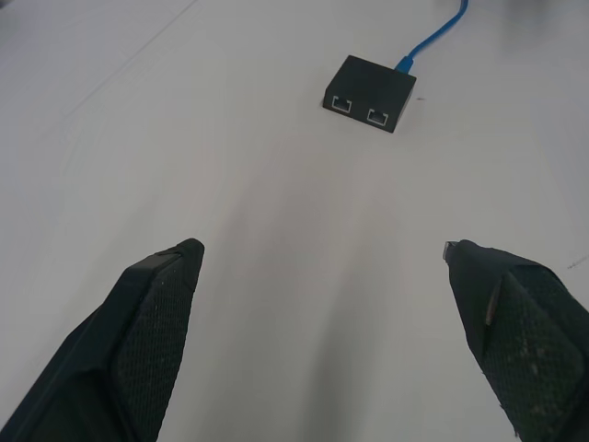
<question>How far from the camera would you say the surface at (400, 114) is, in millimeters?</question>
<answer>Maybe 245 millimeters.</answer>
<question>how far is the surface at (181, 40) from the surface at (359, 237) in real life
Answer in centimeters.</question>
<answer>Best guess: 22.4 centimeters.</answer>
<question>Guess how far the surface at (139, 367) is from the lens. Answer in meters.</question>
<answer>Approximately 0.064 meters.</answer>
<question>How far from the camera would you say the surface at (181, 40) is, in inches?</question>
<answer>The depth is 11.7 inches.</answer>
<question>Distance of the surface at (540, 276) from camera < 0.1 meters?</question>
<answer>Yep</answer>
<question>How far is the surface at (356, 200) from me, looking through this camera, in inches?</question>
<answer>That's 8.8 inches.</answer>
